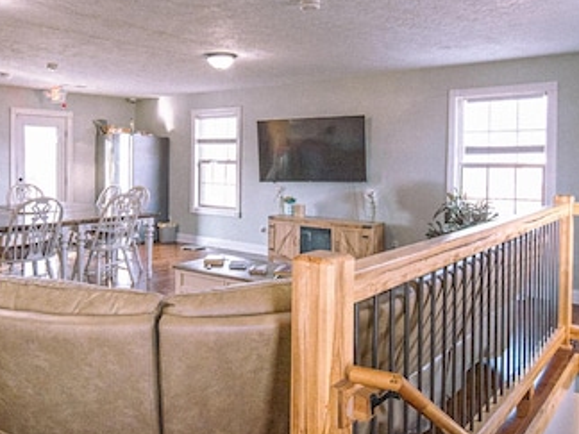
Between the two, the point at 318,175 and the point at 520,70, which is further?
the point at 318,175

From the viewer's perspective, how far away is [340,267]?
1.34 m

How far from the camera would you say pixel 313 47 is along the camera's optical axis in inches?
189

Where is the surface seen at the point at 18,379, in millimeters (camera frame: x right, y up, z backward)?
(-878, -524, -1773)

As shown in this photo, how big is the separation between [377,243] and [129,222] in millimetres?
2764

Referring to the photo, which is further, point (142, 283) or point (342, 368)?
point (142, 283)

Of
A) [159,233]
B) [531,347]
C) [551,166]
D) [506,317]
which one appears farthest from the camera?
[159,233]

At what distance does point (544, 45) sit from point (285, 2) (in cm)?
257

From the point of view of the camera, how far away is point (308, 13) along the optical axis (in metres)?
3.68

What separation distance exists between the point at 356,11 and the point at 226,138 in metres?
4.53

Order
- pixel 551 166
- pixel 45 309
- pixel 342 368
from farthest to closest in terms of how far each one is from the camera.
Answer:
pixel 551 166
pixel 45 309
pixel 342 368

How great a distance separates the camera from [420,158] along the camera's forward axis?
6.19 metres

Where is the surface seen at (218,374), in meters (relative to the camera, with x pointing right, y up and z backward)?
(-0.21, -0.46, -1.67)

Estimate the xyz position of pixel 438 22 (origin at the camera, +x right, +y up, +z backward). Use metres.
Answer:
(1.05, 1.38, -3.94)

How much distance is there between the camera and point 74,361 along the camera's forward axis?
1.67 meters

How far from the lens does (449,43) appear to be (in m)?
4.67

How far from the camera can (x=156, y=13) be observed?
3.62 meters

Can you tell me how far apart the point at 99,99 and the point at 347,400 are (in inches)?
313

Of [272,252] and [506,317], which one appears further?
[272,252]

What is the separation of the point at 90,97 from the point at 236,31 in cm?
486

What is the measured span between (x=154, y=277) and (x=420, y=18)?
376 centimetres

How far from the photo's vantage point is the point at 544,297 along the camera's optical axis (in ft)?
12.0

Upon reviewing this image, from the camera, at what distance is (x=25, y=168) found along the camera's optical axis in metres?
7.61
